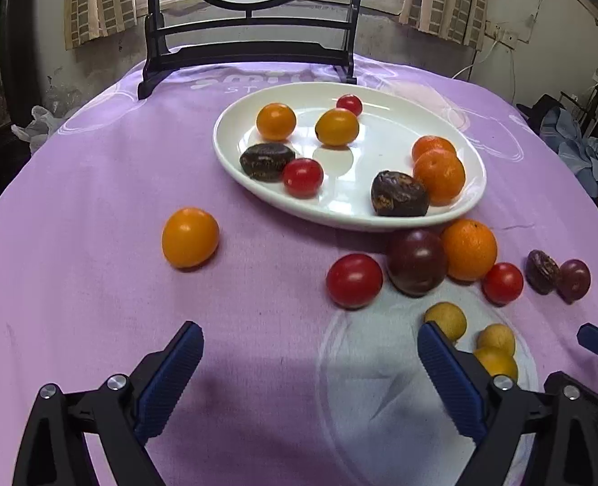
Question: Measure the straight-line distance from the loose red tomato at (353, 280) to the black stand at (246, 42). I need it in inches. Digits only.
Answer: 17.5

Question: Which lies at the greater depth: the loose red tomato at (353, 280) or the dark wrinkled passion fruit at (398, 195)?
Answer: dark wrinkled passion fruit

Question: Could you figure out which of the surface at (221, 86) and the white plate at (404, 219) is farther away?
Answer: surface at (221, 86)

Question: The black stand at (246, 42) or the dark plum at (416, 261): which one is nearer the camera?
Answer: dark plum

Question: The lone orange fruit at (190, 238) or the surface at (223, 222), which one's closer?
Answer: lone orange fruit at (190, 238)

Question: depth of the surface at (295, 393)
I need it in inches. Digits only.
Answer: 5.0

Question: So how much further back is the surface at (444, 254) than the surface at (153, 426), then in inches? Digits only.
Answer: 3.6

